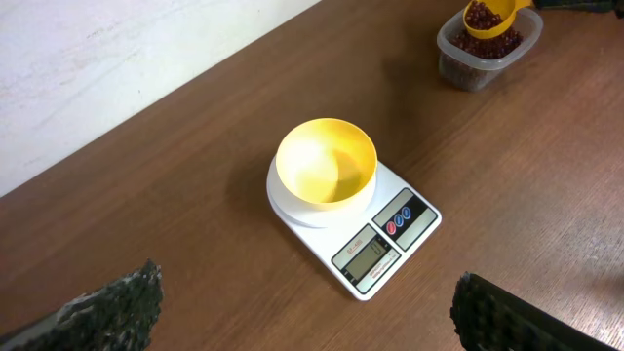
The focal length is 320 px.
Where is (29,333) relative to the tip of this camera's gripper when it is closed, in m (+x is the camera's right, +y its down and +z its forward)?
(-0.051, -0.004, -0.037)

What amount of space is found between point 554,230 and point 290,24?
0.577 meters

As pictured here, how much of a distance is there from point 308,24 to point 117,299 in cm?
66.4

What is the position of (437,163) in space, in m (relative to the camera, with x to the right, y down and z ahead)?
(0.181, -0.019, 0.460)

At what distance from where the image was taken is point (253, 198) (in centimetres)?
45.2

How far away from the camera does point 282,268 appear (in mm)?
398

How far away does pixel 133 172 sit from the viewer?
19.25 inches

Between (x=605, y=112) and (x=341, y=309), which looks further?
(x=605, y=112)

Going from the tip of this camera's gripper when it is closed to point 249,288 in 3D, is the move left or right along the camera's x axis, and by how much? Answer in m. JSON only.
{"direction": "left", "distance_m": 0.077}

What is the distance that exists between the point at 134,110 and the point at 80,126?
0.083 meters

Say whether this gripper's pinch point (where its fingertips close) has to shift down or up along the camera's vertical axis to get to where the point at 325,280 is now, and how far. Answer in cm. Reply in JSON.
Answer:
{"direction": "down", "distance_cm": 9.4}

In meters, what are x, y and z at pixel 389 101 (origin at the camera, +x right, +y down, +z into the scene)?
(0.127, -0.123, 0.525)

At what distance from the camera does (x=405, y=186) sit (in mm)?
420

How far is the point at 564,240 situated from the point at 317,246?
0.310 m

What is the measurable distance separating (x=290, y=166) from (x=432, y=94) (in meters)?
0.288

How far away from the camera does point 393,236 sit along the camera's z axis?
1.280ft

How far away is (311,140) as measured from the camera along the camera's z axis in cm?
41.7

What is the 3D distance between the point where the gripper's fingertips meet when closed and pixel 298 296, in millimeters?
305

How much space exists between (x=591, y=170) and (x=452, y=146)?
18.7 centimetres

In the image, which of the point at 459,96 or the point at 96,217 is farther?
the point at 459,96

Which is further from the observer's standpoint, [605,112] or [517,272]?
[605,112]

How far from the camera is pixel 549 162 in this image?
44.9cm

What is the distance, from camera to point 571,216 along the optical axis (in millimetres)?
407

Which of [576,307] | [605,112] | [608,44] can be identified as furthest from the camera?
[608,44]

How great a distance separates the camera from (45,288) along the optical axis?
406 millimetres

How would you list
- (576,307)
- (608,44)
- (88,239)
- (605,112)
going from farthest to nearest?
1. (608,44)
2. (605,112)
3. (88,239)
4. (576,307)

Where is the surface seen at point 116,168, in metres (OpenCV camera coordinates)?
(-0.309, -0.013, 0.495)
